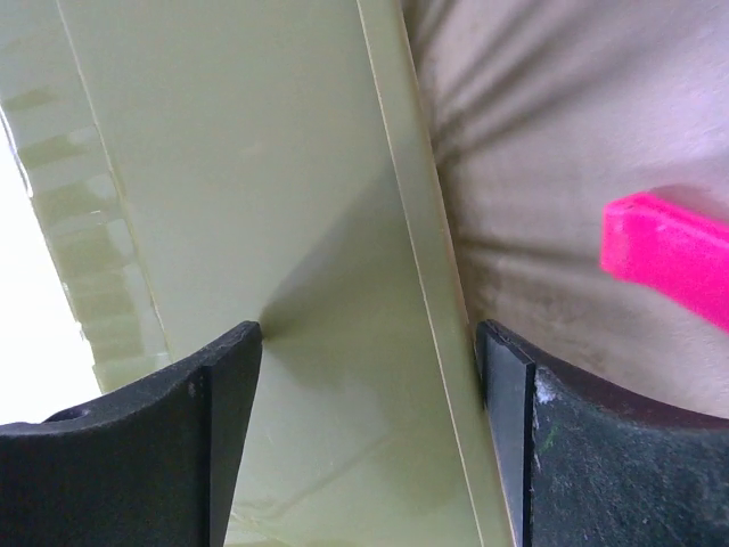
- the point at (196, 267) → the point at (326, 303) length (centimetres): 4.7
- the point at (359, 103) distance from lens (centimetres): 13.0
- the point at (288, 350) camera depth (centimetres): 15.3
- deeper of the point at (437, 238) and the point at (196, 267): point at (196, 267)
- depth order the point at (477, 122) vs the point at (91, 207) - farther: point at (477, 122)
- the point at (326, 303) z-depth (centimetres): 14.6
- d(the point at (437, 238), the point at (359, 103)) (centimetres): 4.5
